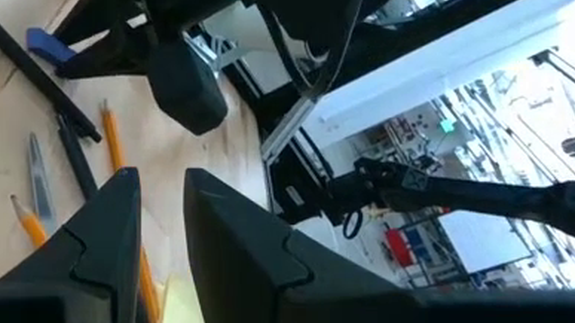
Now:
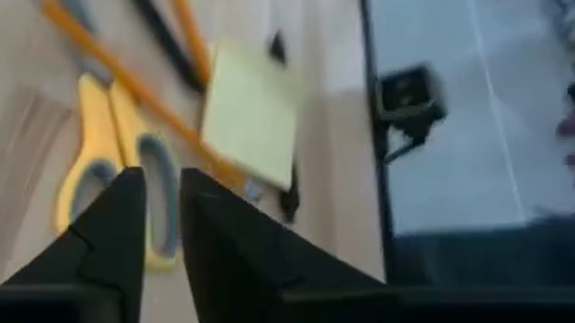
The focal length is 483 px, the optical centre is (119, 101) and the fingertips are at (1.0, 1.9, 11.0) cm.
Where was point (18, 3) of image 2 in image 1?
[4, 210]
